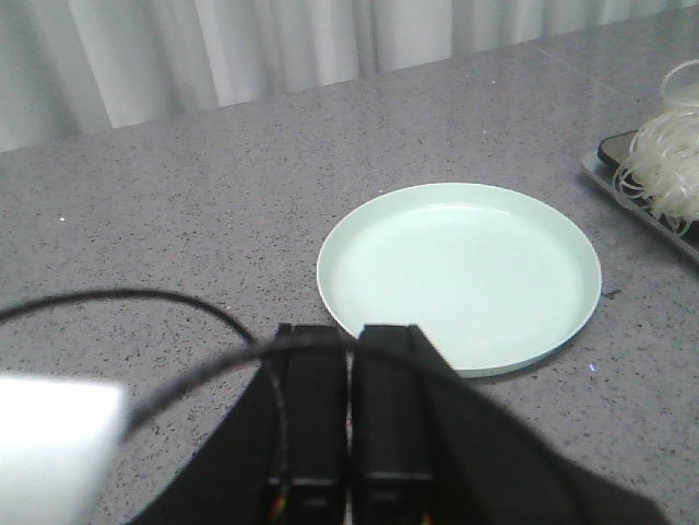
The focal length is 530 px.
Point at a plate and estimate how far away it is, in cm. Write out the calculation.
Pixel: (478, 265)
Opposite edges: (336, 227), (587, 319)
Size in pixels = sqrt((587 - 336)**2 + (319 - 227)**2) = 267 px
Actual size ~ 17.9 cm
Distance = focal length * actual size / size in pixels = 530 * 17.9 / 267 = 35.5 cm
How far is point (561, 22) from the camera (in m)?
0.725
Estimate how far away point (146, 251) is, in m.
0.433
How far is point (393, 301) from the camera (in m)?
0.355
